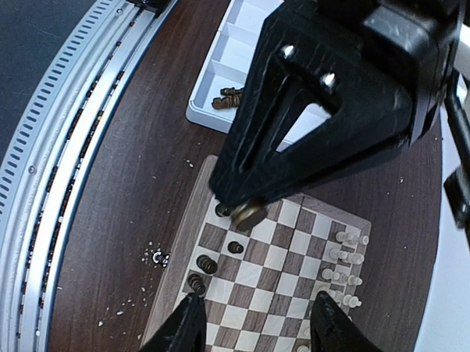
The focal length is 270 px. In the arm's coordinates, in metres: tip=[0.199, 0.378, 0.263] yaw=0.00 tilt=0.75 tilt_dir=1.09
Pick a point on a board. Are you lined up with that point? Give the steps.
Board: at (289, 275)
Where the gripper would land if lowered vertically: (183, 252)
Offset right in the picture: about 0.140 m
Offset up in the picture: about -0.037 m
Picture right, in the arm's axes = (cos(yaw), sin(yaw)) = (cos(0.00), sin(0.00)) = (1.000, 0.000)
Picture up, in the arm's axes = (-sin(yaw), cos(yaw)) = (0.000, 1.000)
Move = offset right * picture right + offset up * picture up = 0.140 * (1.000, 0.000) + (-0.037) * (0.000, 1.000) = (0.140, -0.037) m
Target = tip + move = (0.199, 0.378) + (0.140, -0.037) = (0.339, 0.341) m
Length of the move = sqrt(0.140^2 + (-0.037)^2) = 0.145 m
Lined up (within 0.02 m)? 0.145 >= 0.02, so no
